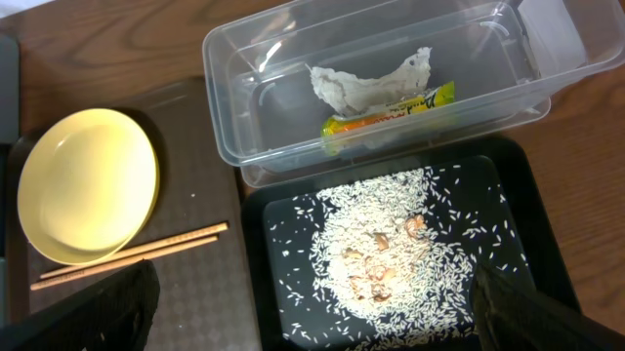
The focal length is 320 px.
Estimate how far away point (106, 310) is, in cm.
7.3
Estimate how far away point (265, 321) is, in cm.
31.3
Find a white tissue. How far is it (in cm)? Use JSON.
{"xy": [350, 94], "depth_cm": 33.2}
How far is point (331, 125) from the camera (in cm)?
32.3
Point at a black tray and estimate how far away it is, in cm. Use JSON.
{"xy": [493, 152], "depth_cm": 31.6}
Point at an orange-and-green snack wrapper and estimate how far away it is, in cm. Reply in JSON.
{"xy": [441, 97], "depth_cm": 31.4}
